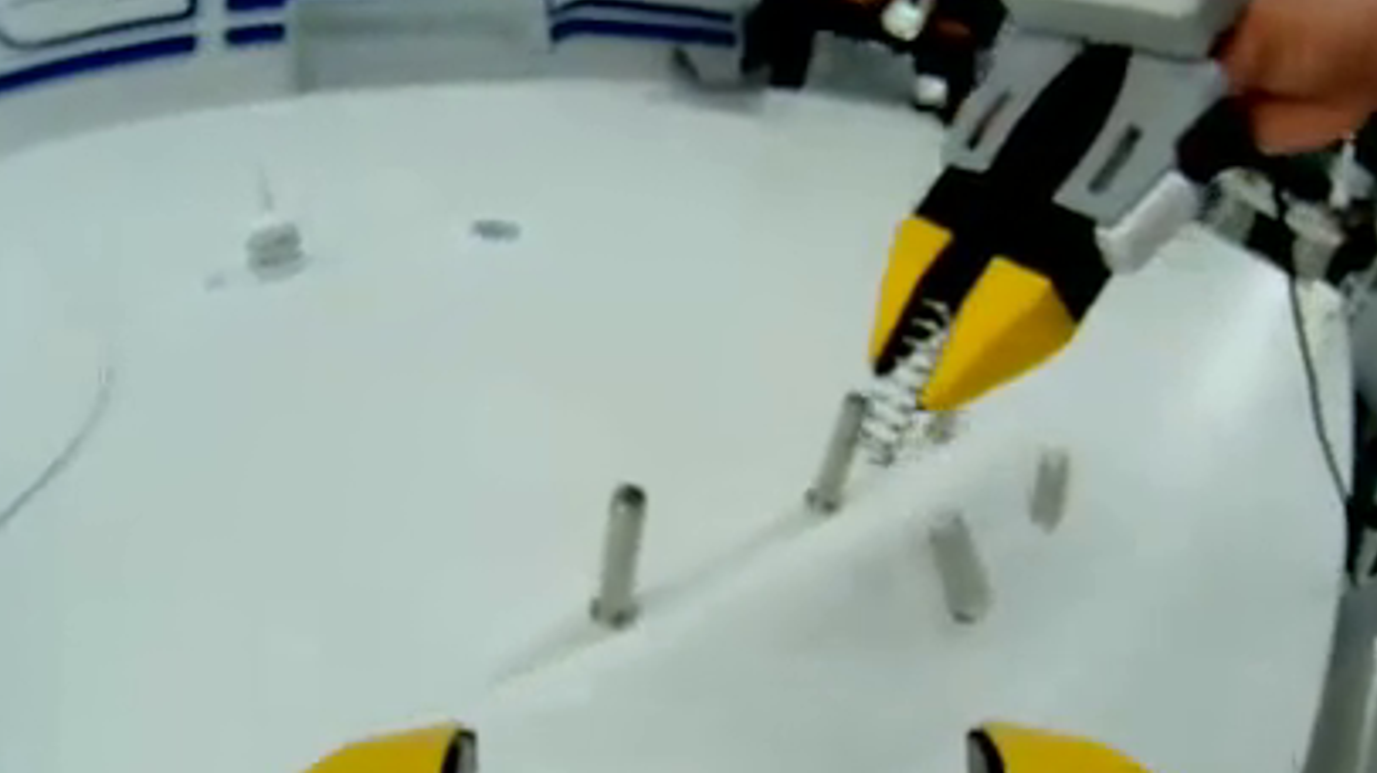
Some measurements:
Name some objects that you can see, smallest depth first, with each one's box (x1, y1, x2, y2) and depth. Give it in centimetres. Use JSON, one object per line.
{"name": "small white object", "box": [1095, 170, 1201, 275], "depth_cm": 15.8}
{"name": "metal cylinder", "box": [590, 485, 648, 627], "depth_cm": 23.9}
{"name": "metal cylinder", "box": [929, 512, 994, 624], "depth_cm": 29.5}
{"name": "metal cylinder", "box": [807, 393, 868, 515], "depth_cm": 31.3}
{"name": "small white object", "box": [1031, 448, 1068, 532], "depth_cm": 35.4}

